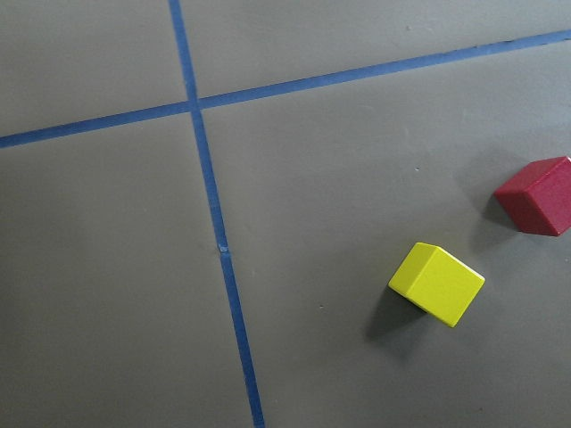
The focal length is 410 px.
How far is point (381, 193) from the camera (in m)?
0.359
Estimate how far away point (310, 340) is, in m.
0.360
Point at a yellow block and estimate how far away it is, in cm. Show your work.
Position in the image: (431, 276)
Opposite edges: (404, 259), (469, 304)
Span in the image = sqrt((469 - 404)^2 + (304 - 259)^2) = 79 px
Physical span: about 6.0 cm
Depth = focal length * physical span / span in the image = 410 * 6.0 / 79 = 31.1 cm
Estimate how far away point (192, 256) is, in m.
0.351
